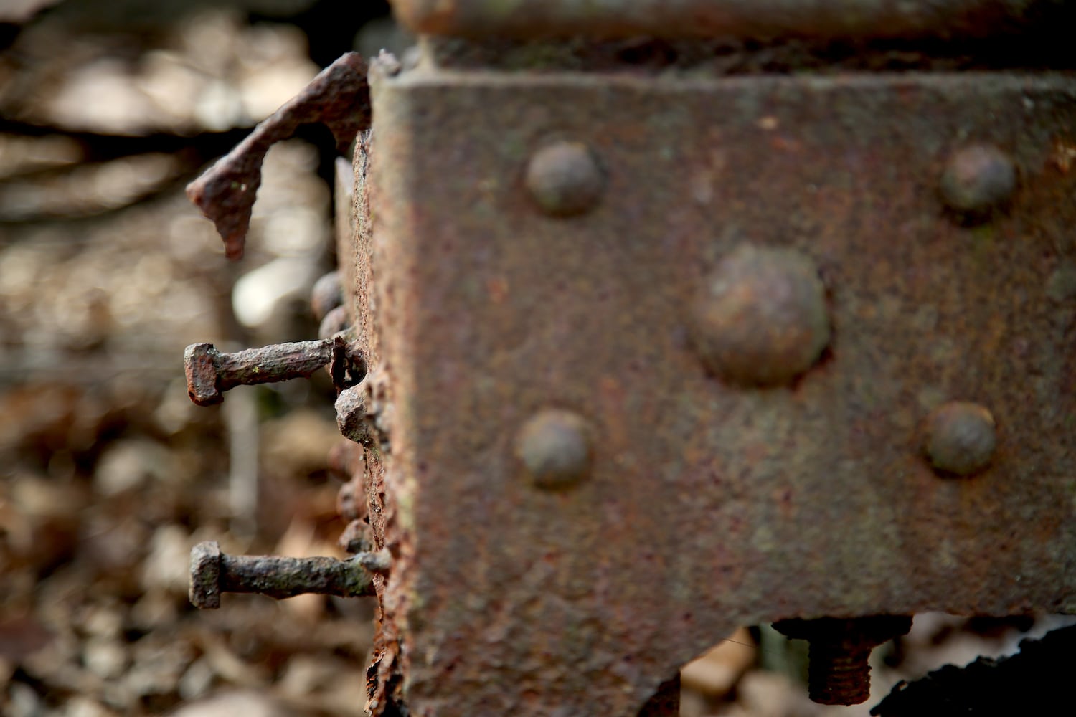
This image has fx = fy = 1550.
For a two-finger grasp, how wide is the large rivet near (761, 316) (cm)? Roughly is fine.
roughly 5 centimetres
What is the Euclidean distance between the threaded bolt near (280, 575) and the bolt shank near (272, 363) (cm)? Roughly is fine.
roughly 11 centimetres
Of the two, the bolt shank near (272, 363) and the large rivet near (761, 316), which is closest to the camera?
the large rivet
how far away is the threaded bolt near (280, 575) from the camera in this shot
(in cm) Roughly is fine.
roughly 63 centimetres
